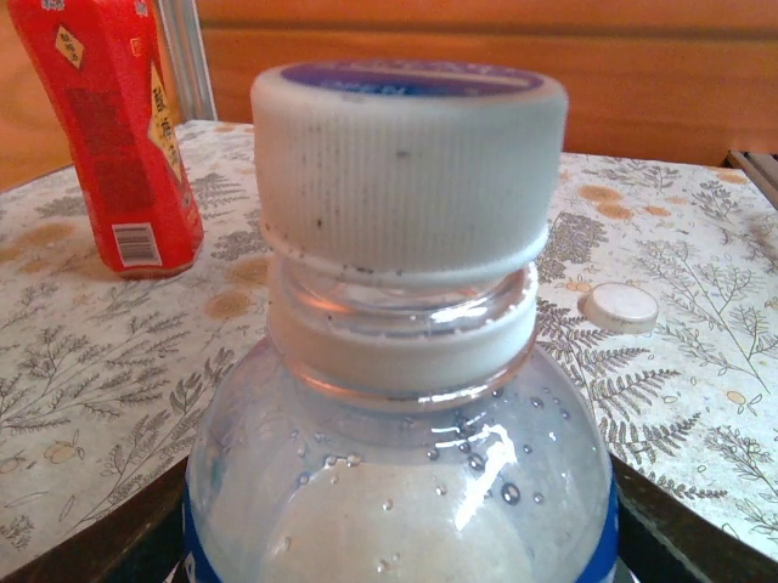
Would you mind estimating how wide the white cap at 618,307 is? 45 millimetres
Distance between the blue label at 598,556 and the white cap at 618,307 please 240 millimetres
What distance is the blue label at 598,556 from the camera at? 68 millimetres
